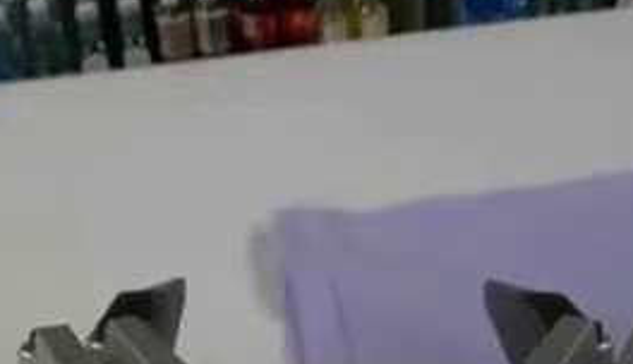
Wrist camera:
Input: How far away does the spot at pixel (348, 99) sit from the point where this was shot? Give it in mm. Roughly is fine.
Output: The spot at pixel (348, 99) is at a depth of 528 mm.
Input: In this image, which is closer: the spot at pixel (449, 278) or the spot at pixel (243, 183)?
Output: Comparing how far the spot at pixel (449, 278) and the spot at pixel (243, 183) are from the camera, the nearer is the spot at pixel (449, 278).
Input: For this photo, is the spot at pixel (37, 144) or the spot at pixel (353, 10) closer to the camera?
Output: In this photo, of the spot at pixel (37, 144) and the spot at pixel (353, 10), the one closer to the camera is the spot at pixel (37, 144).
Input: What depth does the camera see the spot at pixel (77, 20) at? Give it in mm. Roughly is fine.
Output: Along the camera's viewing axis, the spot at pixel (77, 20) is 1356 mm out.
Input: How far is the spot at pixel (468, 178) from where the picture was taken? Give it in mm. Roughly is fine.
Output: From the look of it, the spot at pixel (468, 178) is 444 mm from the camera.
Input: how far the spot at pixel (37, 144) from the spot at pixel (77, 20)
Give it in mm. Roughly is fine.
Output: Straight-line distance, the spot at pixel (37, 144) to the spot at pixel (77, 20): 920 mm.
